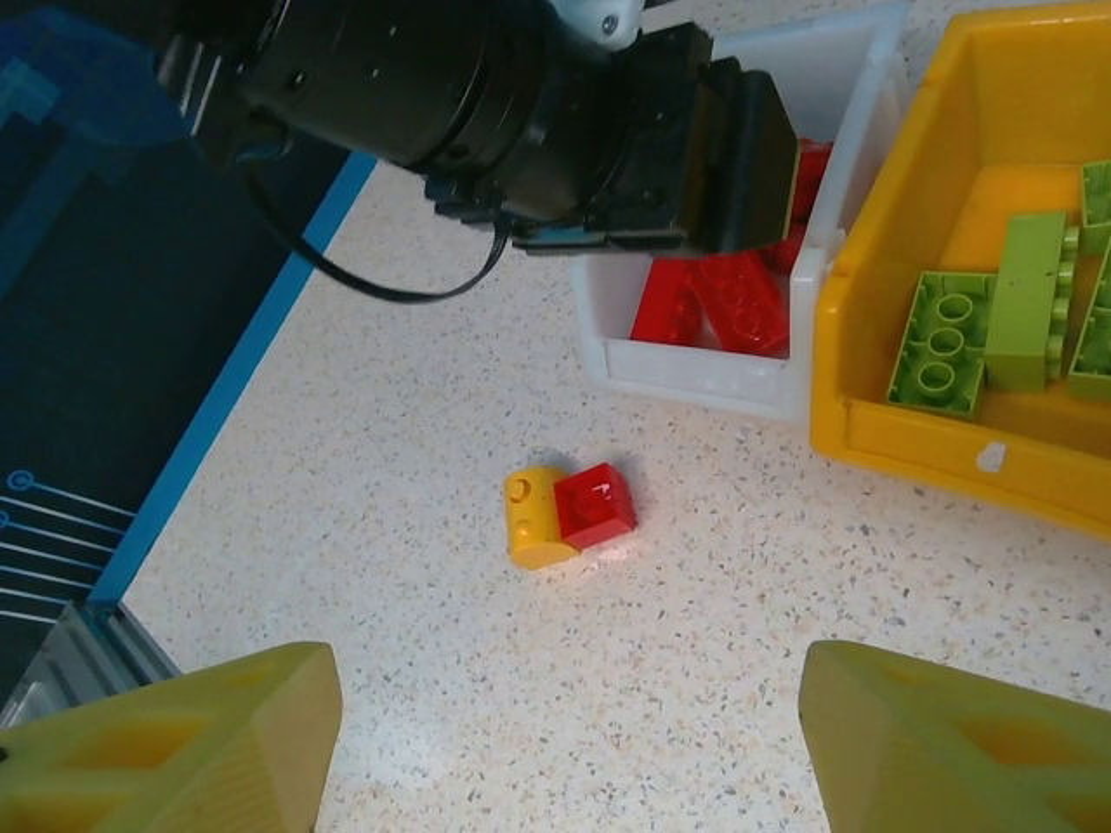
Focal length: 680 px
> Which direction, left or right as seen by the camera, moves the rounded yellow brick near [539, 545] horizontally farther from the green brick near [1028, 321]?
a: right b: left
b
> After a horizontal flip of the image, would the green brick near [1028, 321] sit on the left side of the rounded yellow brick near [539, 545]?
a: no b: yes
b
